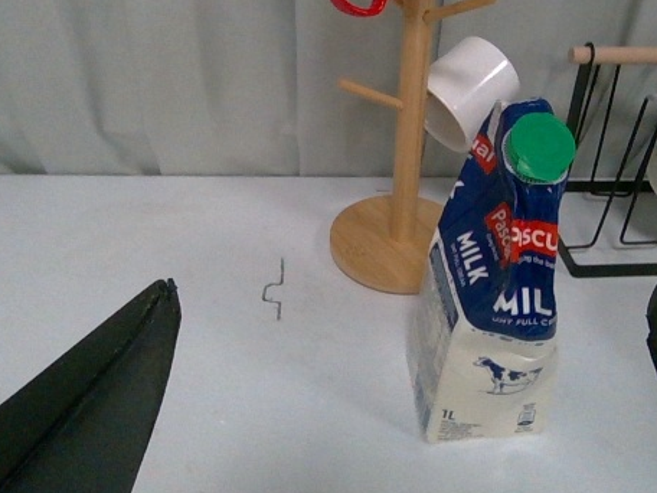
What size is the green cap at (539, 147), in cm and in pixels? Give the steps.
Real size ≈ 3.0 cm
Opposite edges: (506, 147), (574, 147)
Size in the image = 574 - 506 = 68 px
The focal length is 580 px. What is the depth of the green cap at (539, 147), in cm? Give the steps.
Depth = focal length · real size / size in the image = 580 · 3.0 / 68 = 25.6 cm
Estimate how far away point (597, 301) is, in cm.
45.6
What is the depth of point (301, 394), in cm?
37.8
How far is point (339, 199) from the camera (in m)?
0.572
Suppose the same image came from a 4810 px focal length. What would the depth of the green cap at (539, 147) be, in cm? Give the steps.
Depth = focal length · real size / size in the image = 4810 · 3.0 / 68 = 212.2 cm
